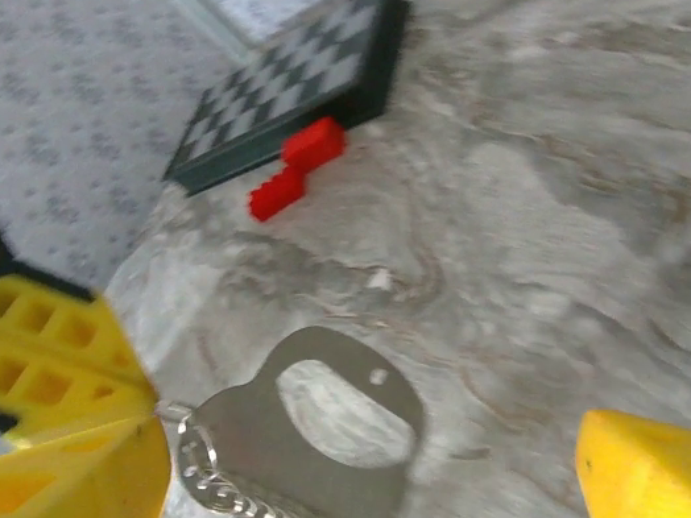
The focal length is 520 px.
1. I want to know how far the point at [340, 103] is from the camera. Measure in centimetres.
50.3 cm
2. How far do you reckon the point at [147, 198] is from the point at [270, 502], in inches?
24.6 in
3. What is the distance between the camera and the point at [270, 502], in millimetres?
346 mm
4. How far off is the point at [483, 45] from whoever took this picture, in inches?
17.6 in
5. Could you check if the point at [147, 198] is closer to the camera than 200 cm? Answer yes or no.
Yes
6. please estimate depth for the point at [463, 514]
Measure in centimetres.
25.9 cm
